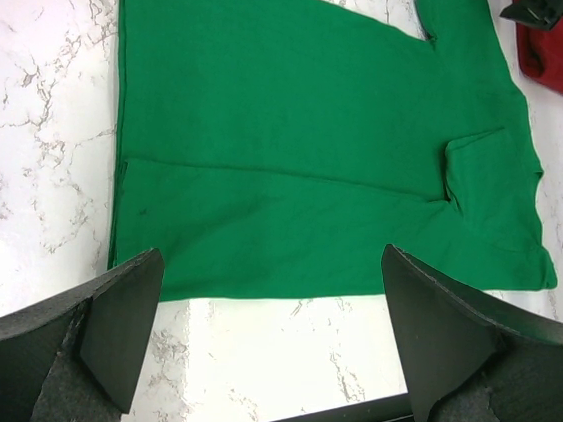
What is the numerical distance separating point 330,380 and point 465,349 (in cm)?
33.3

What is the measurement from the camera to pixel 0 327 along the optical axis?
0.245 feet

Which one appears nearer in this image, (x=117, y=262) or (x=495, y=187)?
(x=117, y=262)

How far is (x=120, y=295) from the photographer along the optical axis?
0.11m

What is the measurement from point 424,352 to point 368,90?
0.39m

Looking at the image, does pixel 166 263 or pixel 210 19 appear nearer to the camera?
pixel 166 263

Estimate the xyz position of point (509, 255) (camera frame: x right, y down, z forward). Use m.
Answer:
(0.314, 0.061, 0.542)

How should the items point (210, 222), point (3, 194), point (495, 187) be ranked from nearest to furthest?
1. point (3, 194)
2. point (210, 222)
3. point (495, 187)

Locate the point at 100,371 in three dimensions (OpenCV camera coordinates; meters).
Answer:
(-0.045, 0.040, 0.096)

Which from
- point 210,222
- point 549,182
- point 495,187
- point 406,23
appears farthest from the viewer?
point 549,182

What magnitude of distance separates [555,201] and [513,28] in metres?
0.29

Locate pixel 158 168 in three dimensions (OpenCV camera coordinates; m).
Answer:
(-0.101, -0.035, 0.318)

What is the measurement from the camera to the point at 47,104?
288 mm

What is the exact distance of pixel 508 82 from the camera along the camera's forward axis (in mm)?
593

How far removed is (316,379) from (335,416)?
45 mm

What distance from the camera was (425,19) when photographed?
1.671 feet

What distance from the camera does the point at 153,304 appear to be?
5.43 inches

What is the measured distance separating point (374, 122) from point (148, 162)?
0.26m

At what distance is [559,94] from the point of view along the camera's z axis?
0.68 metres

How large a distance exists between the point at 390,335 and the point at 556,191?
422 millimetres

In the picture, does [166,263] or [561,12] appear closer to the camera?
[166,263]

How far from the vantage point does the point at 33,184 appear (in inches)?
10.97

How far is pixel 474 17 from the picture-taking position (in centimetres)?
56.6
